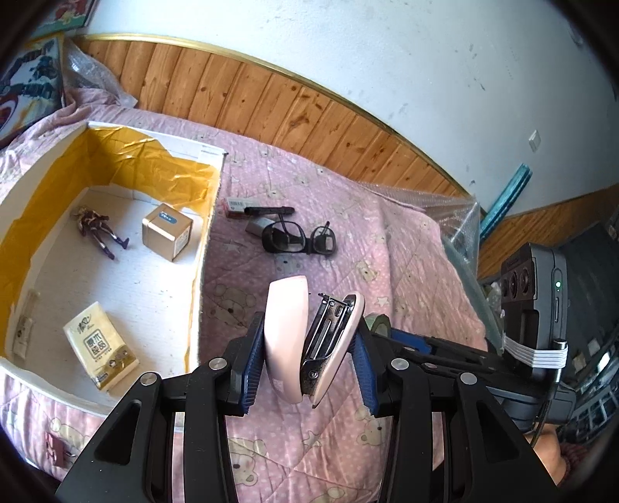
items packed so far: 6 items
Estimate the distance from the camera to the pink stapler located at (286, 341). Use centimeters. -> Its depth is about 9.4 centimetres.
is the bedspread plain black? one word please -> no
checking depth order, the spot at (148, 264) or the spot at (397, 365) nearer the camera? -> The spot at (397, 365), it seems.
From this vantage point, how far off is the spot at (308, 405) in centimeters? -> About 23.7 centimetres from the camera.
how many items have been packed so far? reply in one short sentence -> 6 items have been packed so far.
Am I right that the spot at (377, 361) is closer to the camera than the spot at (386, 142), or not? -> Yes
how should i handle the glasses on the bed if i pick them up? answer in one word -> gently
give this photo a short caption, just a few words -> robot gripper holding a stapler
